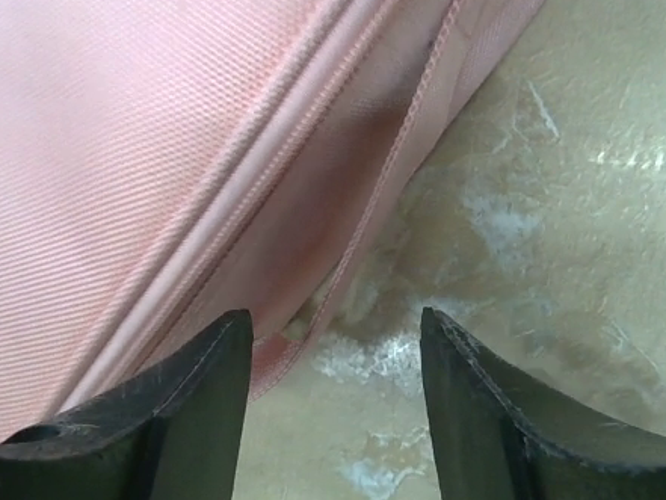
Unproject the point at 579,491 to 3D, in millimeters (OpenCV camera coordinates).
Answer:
(22, 21, 52)

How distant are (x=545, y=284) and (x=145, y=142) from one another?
12.5 centimetres

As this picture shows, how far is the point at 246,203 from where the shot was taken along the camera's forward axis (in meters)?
0.125

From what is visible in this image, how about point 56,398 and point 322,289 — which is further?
point 322,289

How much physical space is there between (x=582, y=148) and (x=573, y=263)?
3.5 cm

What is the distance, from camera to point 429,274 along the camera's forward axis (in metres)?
0.201

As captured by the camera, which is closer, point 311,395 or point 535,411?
point 535,411

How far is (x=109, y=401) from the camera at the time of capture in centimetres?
8.9

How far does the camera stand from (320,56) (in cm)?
11.3

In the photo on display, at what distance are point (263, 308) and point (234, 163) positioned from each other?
0.238ft

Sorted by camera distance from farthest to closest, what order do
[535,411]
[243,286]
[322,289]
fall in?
1. [322,289]
2. [243,286]
3. [535,411]

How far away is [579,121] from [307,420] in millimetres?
140

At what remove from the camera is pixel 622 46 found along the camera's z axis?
173mm

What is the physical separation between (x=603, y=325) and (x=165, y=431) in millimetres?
142

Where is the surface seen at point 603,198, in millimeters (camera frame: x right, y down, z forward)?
(81, -15, 176)

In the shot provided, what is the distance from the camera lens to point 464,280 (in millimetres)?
195

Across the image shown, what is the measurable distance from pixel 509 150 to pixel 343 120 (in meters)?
0.078

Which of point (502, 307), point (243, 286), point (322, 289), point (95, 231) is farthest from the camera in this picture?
point (322, 289)

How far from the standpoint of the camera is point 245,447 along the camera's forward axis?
0.775ft

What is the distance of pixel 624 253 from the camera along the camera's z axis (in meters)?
0.174

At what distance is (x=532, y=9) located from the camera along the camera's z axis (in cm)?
17.9

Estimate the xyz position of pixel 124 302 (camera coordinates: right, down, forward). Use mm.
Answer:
(-47, 12, 133)
